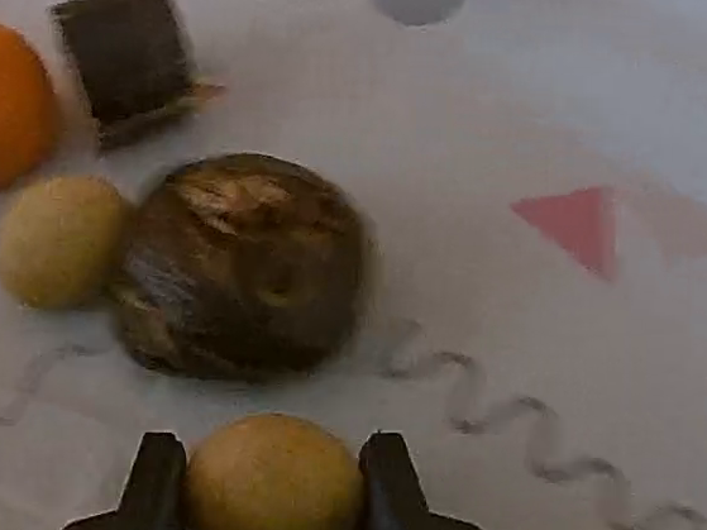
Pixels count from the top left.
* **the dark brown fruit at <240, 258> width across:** 1.7 in
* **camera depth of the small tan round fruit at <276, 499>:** 4.1 in
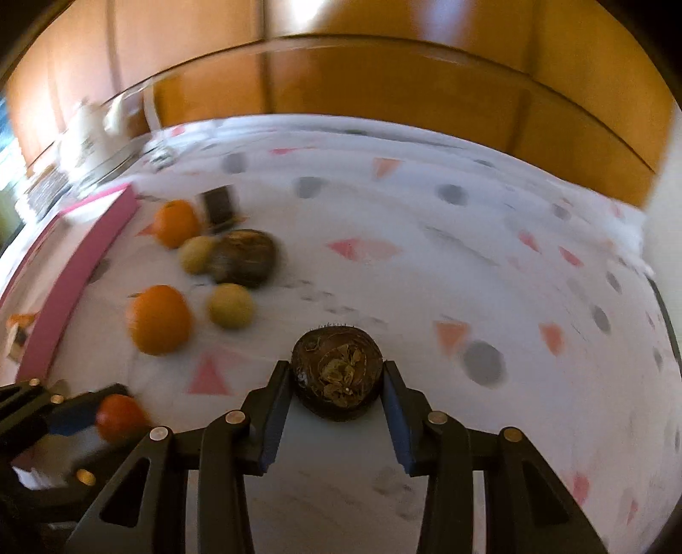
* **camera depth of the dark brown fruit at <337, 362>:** 4.1 in
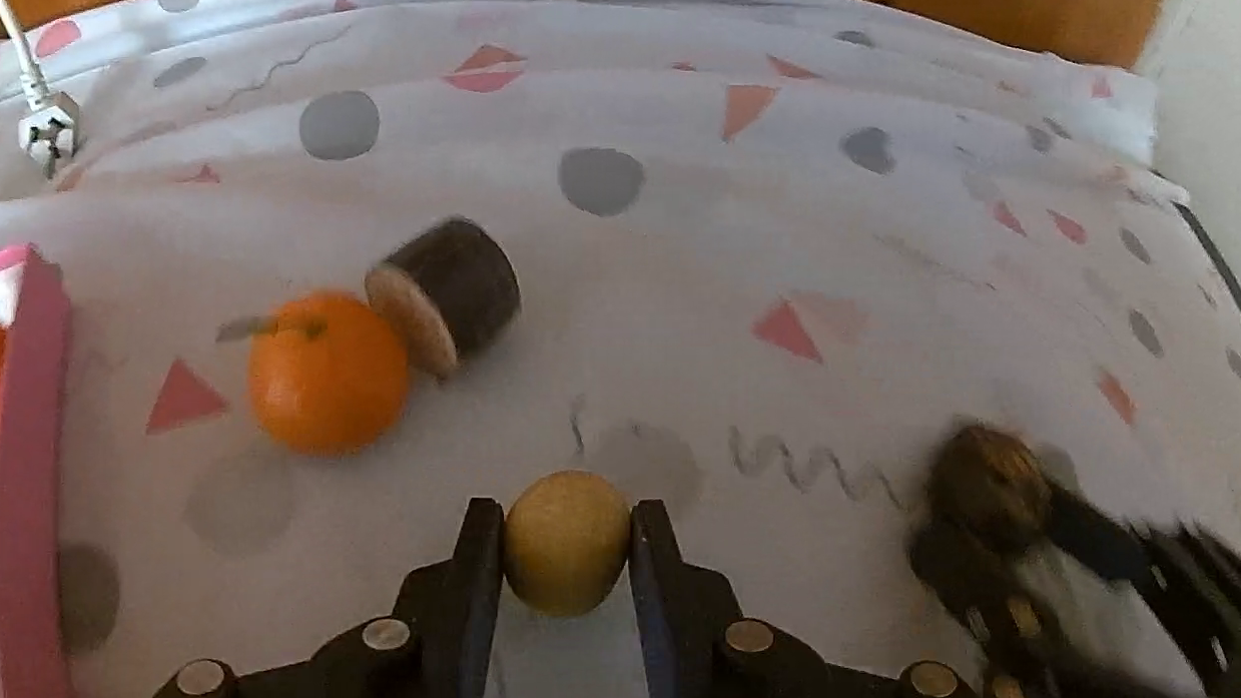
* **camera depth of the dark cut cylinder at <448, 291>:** 5.8 in
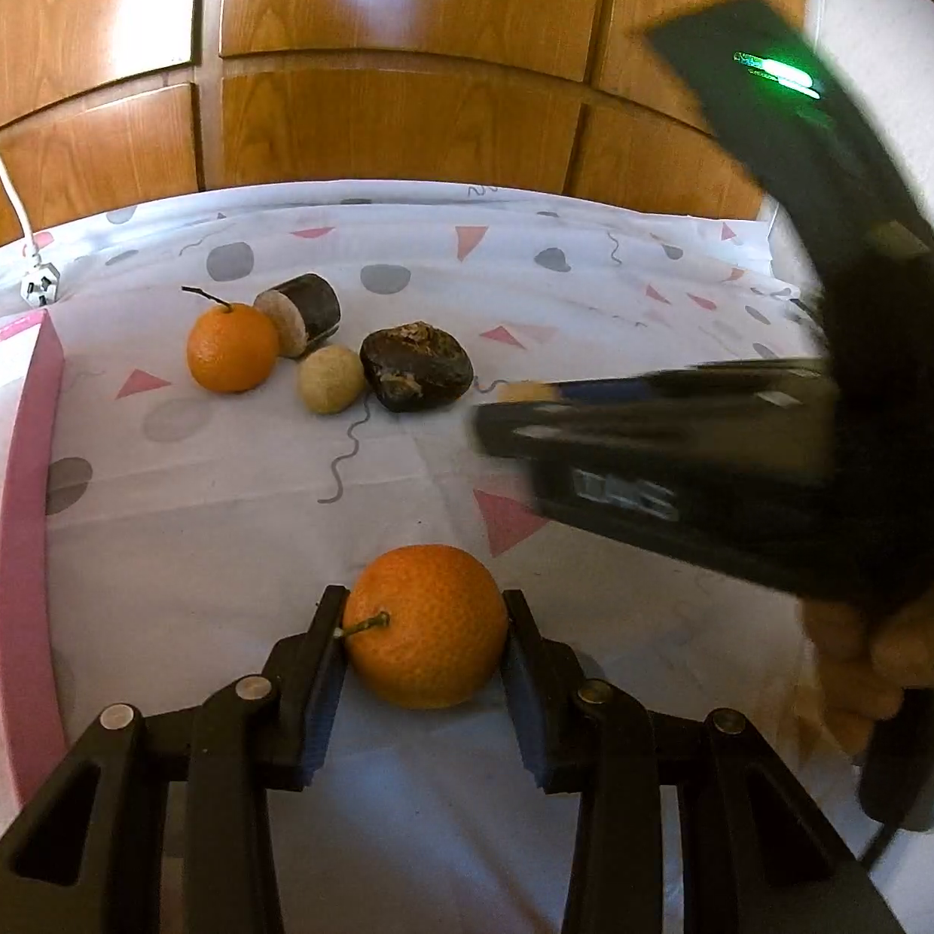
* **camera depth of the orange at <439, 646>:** 3.6 in
